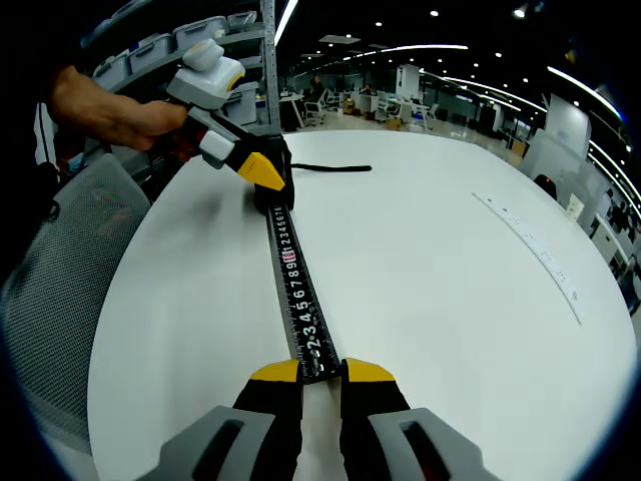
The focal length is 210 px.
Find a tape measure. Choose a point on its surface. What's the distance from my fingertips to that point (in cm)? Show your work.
Where the fingertips would meet: at (330, 353), depth ≈ 12.5 cm
Tape measure: at (305, 328), depth ≈ 12.6 cm
Ahead = object depth − fingertip depth = 12.6 − 12.5 = 0.1 cm
Right of the fingertips ≈ -1.5 cm
Down from the fingertips ≈ -1.8 cm
Total distance = √(ahead² + right² + down²) = √(0.1² + (-1.5)² + (-1.8)²) = 2.3 cm
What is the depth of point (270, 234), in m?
0.200
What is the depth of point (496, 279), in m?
0.171
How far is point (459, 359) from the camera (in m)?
0.121
